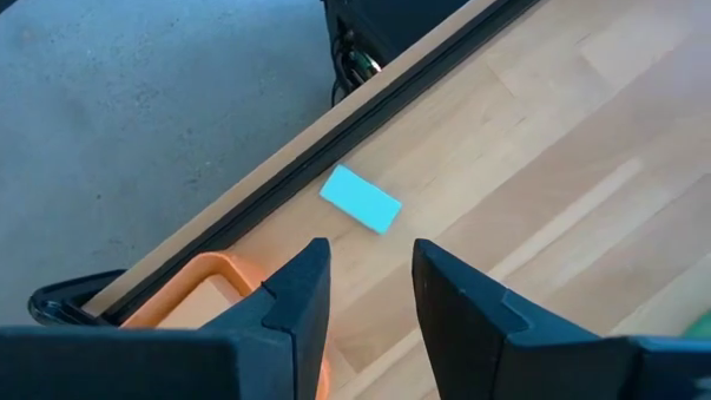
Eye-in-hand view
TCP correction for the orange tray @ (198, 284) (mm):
116 left and 110 down
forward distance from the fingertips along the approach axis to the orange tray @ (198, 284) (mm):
151
